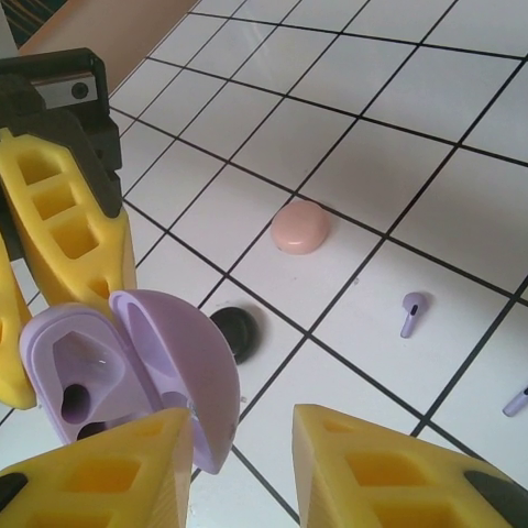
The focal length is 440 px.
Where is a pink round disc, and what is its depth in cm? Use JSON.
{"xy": [300, 226], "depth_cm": 36.4}
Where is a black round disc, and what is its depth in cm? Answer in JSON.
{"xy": [235, 330], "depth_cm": 34.7}
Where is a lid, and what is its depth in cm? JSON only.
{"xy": [184, 380], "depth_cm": 9.0}
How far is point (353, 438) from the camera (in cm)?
7.3
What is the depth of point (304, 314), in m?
0.344
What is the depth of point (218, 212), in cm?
44.0
